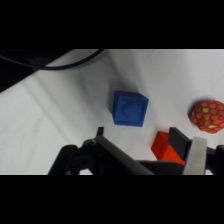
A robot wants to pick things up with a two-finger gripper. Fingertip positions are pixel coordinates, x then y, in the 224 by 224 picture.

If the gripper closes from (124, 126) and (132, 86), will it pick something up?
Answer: Yes

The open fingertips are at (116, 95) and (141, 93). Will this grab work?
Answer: No

